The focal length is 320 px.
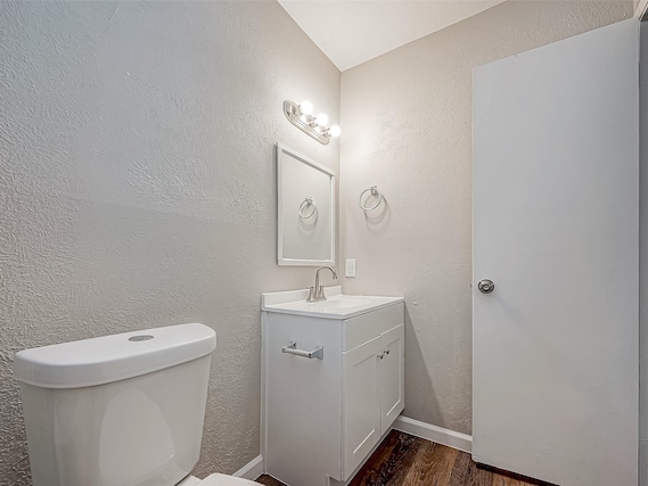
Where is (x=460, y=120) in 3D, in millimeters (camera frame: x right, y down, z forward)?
(739, -668, 1743)

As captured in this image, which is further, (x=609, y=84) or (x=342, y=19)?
(x=342, y=19)

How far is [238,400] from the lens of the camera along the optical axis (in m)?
1.33

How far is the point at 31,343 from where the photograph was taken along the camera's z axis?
77 centimetres

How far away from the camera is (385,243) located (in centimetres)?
194

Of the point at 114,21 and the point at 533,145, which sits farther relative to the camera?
the point at 533,145

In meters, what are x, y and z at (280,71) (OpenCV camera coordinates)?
(-0.23, -0.89, 1.62)

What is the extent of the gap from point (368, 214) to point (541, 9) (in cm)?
131

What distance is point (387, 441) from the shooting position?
1728 mm

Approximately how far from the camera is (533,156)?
1441 millimetres

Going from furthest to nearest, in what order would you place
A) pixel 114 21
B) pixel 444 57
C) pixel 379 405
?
pixel 444 57 > pixel 379 405 > pixel 114 21

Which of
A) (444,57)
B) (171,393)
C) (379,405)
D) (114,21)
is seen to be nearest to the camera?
(171,393)

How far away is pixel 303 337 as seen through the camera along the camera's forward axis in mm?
1333

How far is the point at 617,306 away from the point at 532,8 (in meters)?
1.44

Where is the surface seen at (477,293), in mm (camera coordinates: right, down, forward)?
(730, 240, 1534)

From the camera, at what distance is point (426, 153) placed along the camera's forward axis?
1832 millimetres

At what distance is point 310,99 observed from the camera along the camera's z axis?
1.84m

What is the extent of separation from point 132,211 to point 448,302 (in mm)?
1544

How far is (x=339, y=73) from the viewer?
84.9 inches

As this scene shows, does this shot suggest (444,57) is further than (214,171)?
Yes

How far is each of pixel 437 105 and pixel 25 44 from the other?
1761 mm

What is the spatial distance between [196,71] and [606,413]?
6.92 feet

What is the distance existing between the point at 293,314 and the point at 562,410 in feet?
3.95
